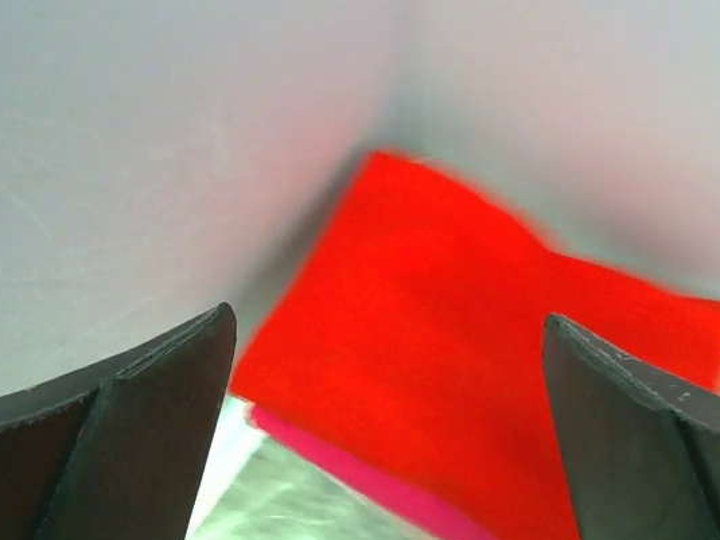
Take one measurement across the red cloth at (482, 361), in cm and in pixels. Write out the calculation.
True size: about 17.6 cm
Edge pixels: (413, 484), (547, 247)
Size in pixels = sqrt((547 - 413)^2 + (484 - 247)^2) = 272 px
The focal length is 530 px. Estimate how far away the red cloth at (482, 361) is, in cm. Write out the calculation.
Distance from the camera = focal length * true size / size in pixels = 530 * 17.6 / 272 = 34.3 cm
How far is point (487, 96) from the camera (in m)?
0.34
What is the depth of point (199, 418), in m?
0.12
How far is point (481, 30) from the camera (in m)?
0.30
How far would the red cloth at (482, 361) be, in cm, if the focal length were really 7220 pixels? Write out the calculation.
Distance from the camera = focal length * true size / size in pixels = 7220 * 17.6 / 272 = 467.2 cm
